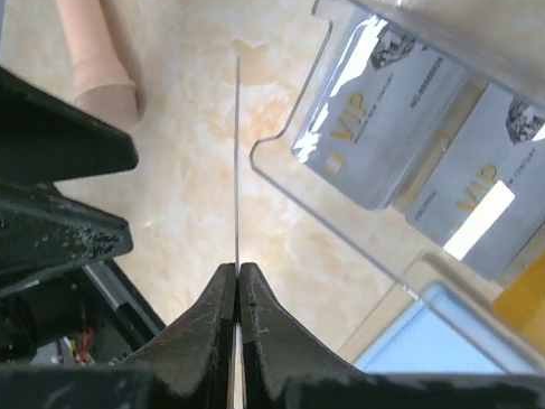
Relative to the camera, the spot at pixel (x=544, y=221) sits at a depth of 22.5 cm.
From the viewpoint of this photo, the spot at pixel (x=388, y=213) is 28.0 cm away.
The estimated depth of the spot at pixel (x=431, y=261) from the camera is 26.9 cm.
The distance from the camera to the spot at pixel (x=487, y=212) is 23.9 cm.
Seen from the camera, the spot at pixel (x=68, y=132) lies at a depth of 15.7 cm.
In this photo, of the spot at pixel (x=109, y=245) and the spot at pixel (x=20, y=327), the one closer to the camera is the spot at pixel (x=109, y=245).
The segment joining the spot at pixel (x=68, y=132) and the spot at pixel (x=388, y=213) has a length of 18.3 cm.
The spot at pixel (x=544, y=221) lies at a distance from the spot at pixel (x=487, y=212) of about 2.5 cm.
